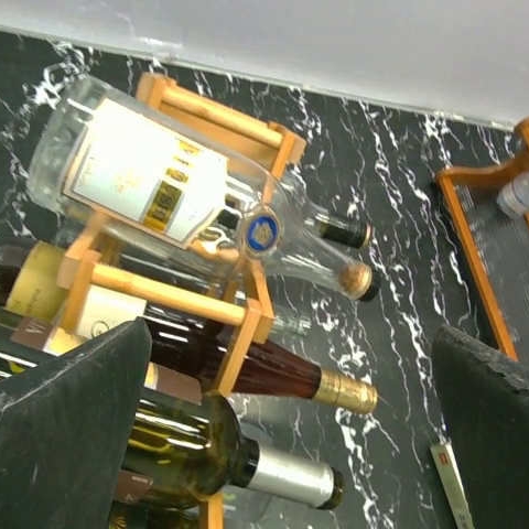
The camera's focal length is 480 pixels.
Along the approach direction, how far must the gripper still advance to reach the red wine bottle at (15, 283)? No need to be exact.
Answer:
10 centimeters forward.
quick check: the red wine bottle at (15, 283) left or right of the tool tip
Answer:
Pretty sure it's left.
